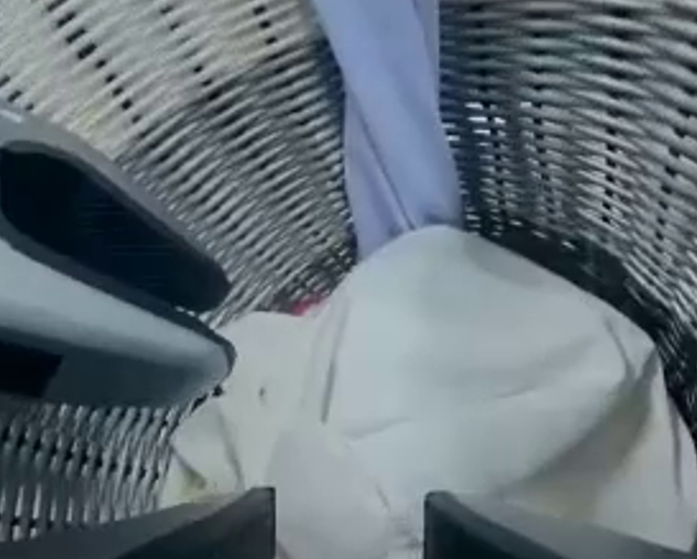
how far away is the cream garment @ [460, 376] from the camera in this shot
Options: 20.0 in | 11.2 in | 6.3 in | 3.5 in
6.3 in
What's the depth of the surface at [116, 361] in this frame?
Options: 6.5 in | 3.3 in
3.3 in
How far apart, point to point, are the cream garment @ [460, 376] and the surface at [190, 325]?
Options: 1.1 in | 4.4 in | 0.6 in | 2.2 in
4.4 in
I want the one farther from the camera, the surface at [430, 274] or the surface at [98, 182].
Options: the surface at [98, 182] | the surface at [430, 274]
the surface at [430, 274]
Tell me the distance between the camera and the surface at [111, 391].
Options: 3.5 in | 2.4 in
3.5 in
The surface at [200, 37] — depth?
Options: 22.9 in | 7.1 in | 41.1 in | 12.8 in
7.1 in
